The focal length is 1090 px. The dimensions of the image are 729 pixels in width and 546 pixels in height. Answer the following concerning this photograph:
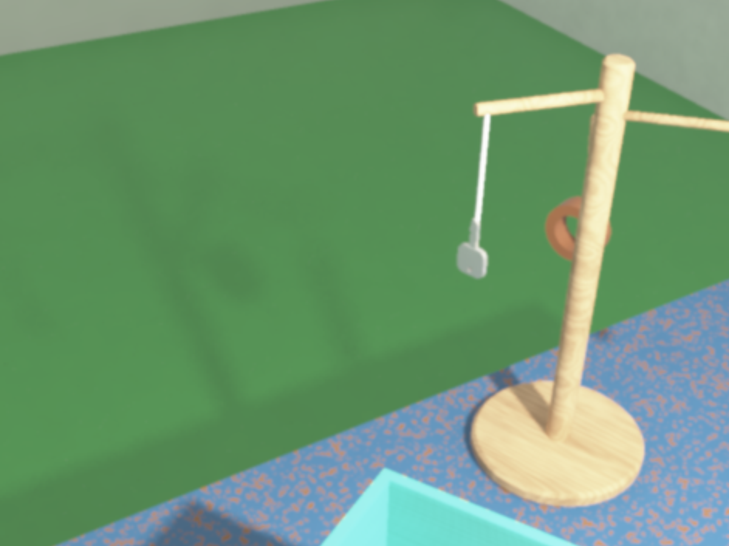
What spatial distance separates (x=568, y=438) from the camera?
872 millimetres

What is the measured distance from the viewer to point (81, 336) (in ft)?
7.779

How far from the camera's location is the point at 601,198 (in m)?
0.744

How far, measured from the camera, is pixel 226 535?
2.639 feet

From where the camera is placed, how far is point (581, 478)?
0.836 metres

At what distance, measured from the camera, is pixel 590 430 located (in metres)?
0.882

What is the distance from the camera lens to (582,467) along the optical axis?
2.776 ft

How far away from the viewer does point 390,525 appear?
63.3cm

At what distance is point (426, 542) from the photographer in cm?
62.4

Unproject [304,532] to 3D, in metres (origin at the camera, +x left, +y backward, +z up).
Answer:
(0.044, -0.807, -0.191)
